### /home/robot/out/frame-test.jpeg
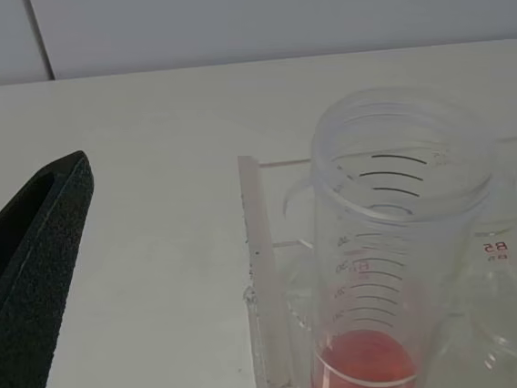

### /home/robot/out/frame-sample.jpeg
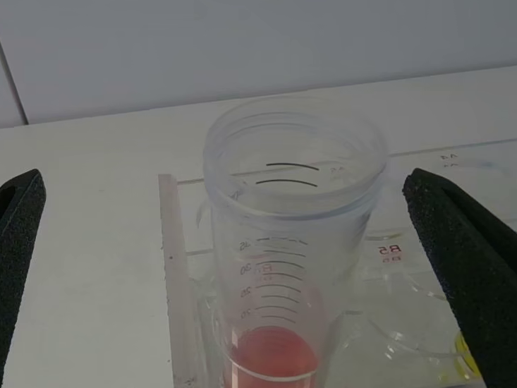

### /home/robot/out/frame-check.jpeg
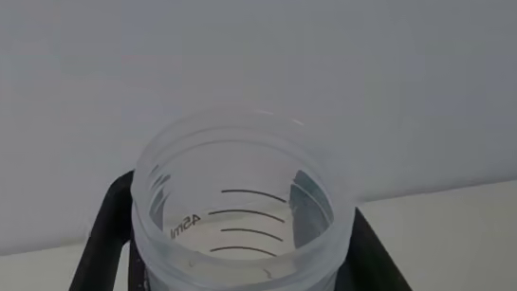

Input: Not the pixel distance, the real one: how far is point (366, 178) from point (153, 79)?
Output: 148mm
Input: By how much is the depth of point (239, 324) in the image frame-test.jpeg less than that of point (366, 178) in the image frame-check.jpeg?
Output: 170mm
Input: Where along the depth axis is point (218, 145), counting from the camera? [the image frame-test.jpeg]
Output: 299mm
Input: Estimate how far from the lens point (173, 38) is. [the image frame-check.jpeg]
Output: 326mm
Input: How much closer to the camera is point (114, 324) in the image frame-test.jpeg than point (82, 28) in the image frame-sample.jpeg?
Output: 59mm
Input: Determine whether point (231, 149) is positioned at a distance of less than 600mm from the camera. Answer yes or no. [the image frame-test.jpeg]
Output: yes
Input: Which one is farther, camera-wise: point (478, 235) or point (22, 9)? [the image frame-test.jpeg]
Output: point (22, 9)
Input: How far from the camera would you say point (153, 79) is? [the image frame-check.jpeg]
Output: 334mm
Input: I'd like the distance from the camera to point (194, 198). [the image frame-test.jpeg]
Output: 273mm
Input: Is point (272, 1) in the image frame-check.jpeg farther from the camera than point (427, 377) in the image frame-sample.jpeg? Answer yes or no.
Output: yes
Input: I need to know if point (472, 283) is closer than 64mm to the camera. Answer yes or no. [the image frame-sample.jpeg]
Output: no
